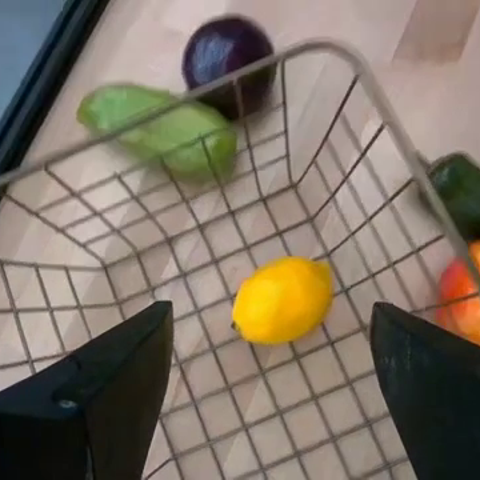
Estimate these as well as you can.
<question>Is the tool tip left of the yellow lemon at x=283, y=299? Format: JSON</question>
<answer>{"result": true}</answer>
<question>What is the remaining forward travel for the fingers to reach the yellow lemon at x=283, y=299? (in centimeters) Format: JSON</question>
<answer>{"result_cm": 14.1}</answer>
